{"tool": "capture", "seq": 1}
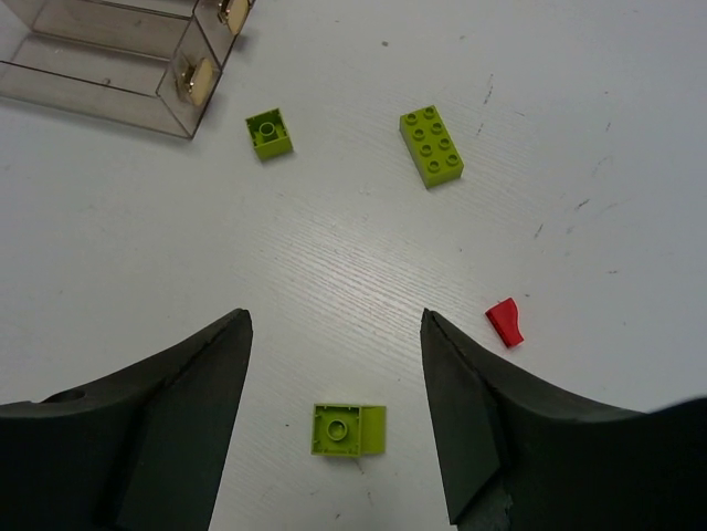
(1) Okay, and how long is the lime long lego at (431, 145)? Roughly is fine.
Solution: 7 cm
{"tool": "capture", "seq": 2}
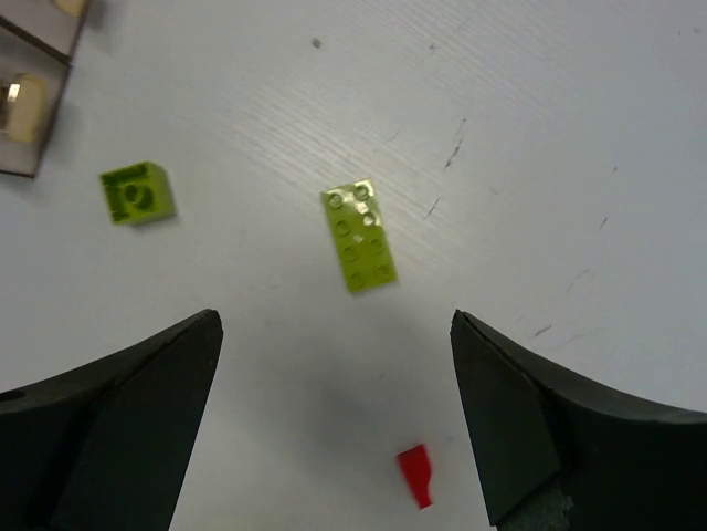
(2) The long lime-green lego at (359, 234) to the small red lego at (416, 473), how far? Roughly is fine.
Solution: 16 cm
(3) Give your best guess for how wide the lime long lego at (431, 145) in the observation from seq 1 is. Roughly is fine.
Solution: 3 cm
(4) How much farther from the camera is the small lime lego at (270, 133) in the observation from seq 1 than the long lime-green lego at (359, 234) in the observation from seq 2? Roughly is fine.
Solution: 11 cm
